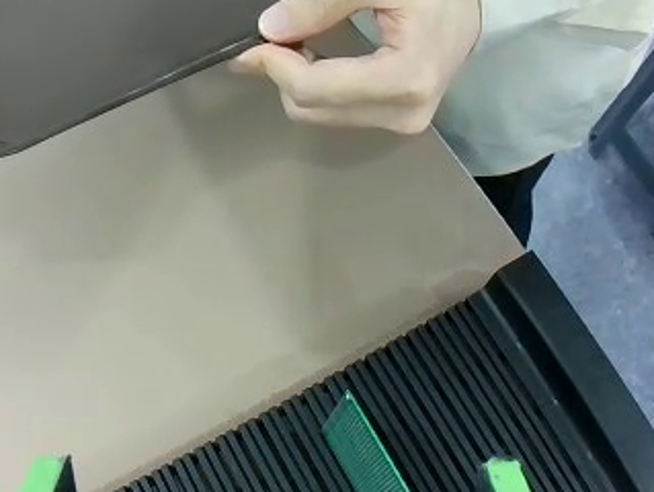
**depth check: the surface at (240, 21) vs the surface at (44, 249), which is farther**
I think the surface at (44, 249).

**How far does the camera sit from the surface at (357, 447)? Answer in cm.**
Roughly 41.5 centimetres from the viewpoint.

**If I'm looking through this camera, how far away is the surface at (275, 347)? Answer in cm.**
I'd estimate 50.1 centimetres.

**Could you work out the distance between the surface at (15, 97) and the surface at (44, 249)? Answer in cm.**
~18.2 centimetres

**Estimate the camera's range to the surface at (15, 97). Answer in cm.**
Around 38.0 centimetres.

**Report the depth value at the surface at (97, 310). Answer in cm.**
51.3 centimetres, roughly.

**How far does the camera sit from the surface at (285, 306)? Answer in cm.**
The camera is 51.2 centimetres from the surface at (285, 306).

